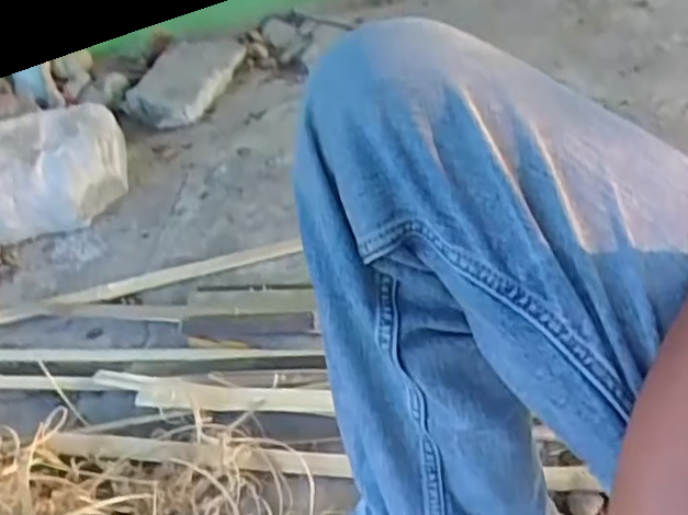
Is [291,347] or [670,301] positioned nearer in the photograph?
[670,301]

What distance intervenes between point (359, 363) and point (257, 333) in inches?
17.61

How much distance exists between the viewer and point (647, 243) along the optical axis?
370 millimetres

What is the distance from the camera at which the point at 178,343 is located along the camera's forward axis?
36.57 inches

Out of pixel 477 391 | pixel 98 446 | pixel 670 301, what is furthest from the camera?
pixel 98 446

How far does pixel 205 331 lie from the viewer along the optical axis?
936 millimetres

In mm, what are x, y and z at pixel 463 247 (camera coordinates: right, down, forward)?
(60, -5, 375)

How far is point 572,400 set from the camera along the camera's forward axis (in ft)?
1.22

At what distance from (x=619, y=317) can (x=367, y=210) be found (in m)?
0.14

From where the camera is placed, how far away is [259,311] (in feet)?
3.09

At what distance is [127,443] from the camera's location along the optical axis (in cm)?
80.5

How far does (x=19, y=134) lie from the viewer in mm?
1165

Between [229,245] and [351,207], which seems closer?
[351,207]

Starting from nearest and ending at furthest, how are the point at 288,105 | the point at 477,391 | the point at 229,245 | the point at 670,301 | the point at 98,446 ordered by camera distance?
the point at 670,301, the point at 477,391, the point at 98,446, the point at 229,245, the point at 288,105

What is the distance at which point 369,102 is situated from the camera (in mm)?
388

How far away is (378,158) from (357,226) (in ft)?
0.12

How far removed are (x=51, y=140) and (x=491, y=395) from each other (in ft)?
3.05

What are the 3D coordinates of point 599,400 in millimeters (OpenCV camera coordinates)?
(123, 69, 362)

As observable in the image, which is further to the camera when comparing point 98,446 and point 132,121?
point 132,121

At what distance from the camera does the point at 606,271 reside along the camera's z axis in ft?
1.21

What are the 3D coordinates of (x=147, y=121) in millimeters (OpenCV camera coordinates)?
(-356, -247, 1349)

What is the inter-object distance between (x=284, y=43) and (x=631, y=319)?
59.31 inches

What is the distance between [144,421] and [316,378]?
201 millimetres
